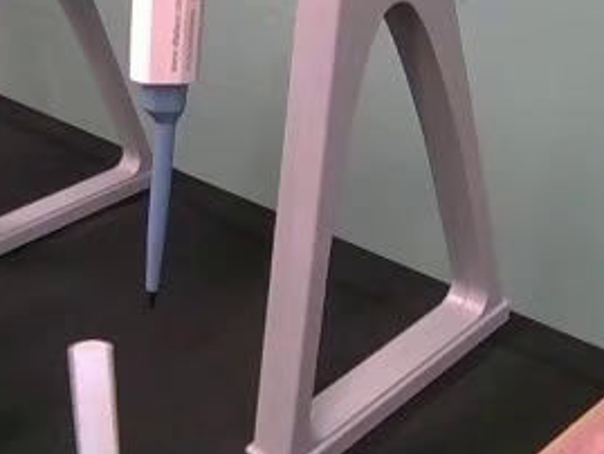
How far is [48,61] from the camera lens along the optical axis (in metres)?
1.289

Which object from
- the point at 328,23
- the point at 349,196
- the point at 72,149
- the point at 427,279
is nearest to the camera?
the point at 328,23

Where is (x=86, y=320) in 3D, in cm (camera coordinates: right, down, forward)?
(-12.3, 5.3, 49.5)

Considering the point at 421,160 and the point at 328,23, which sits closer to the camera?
the point at 328,23

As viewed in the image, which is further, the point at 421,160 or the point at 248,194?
the point at 248,194

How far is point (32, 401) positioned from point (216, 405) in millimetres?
95

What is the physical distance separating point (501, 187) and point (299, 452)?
18.79 inches

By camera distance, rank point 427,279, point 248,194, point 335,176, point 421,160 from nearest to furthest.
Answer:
point 335,176 → point 427,279 → point 421,160 → point 248,194

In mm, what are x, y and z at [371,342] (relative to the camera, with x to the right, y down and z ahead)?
(34, 59, 471)

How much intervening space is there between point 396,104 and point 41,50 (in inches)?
27.01

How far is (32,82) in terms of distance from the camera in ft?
4.432

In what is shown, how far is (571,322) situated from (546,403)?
41.8 cm

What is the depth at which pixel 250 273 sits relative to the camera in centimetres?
52.7

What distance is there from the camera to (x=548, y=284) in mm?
820

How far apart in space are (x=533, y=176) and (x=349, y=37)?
49.1 cm

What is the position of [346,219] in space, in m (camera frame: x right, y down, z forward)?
(0.044, -0.009, 0.943)

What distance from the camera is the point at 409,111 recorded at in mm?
813

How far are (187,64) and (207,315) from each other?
0.178 metres

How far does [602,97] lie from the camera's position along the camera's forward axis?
0.702 m

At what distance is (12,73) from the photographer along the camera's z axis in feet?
4.560

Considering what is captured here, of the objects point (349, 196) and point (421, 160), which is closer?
point (421, 160)

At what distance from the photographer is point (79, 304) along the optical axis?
509mm

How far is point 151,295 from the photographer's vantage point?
0.405 m
